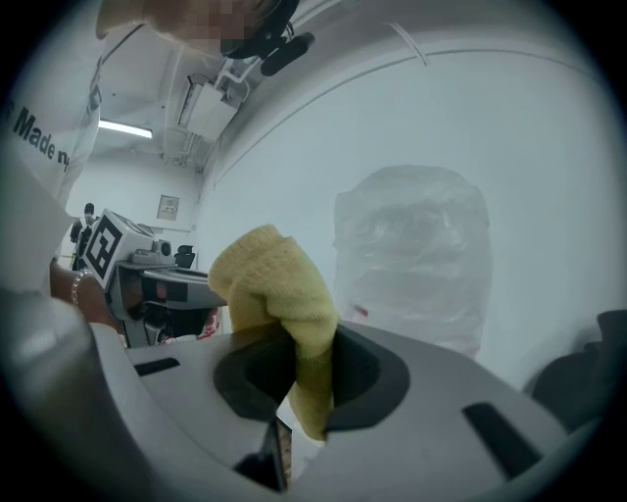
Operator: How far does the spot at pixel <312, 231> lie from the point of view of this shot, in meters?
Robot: 0.574 meters.
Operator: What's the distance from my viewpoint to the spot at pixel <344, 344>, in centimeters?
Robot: 7.9 centimeters.
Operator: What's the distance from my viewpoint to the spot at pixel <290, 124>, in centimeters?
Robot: 78.7 centimeters.
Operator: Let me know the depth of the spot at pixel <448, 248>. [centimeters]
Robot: 11.8 centimeters.
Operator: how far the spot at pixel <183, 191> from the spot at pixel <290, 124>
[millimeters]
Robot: 3670 millimeters.
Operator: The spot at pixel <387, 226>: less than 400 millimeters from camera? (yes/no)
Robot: Yes.
